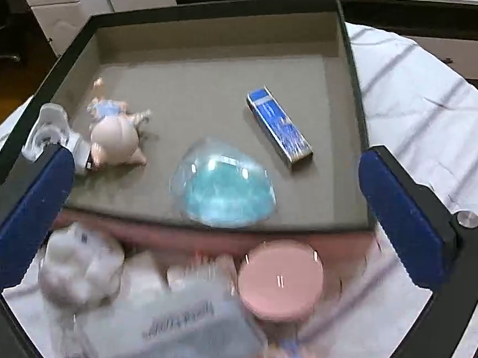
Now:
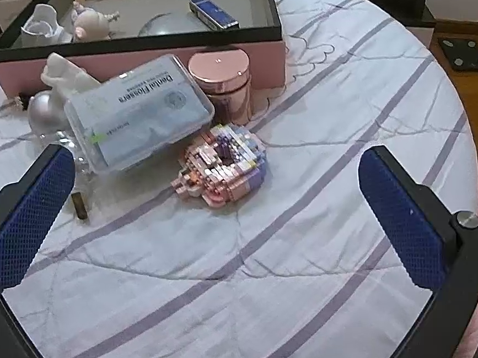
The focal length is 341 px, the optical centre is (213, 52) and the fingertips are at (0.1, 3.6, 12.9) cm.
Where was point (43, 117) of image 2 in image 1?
[54, 289]
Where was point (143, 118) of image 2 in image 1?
[175, 355]
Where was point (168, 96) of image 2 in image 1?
[209, 331]
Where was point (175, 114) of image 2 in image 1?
[216, 351]
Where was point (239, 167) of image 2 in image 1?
out of view
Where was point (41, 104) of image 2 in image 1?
[51, 277]
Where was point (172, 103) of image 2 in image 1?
[214, 338]
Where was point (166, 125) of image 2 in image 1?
[204, 357]
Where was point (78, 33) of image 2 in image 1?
[95, 151]
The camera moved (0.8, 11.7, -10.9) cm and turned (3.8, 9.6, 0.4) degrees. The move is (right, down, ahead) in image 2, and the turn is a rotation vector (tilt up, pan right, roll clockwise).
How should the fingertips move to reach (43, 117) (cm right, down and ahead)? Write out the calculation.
In image 1: (54, 289)
Lens distortion: too large to triangulate
Depth ≈ 23.6 cm
Right of the camera ≈ -13.1 cm
Down from the camera ≈ 5.0 cm
From the fingertips = (right, down, depth) - fingertips = (-13.1, 5.0, 23.6) - (0.1, 3.6, 12.9) = (-13.2, 1.4, 10.7) cm
Between the fingers? no
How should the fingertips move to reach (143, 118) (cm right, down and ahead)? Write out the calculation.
In image 1: (175, 355)
Lens distortion: too large to triangulate
Depth ≈ 21.2 cm
Right of the camera ≈ -4.5 cm
Down from the camera ≈ 4.2 cm
From the fingertips = (right, down, depth) - fingertips = (-4.5, 4.2, 21.2) - (0.1, 3.6, 12.9) = (-4.6, 0.6, 8.3) cm
Between the fingers? no
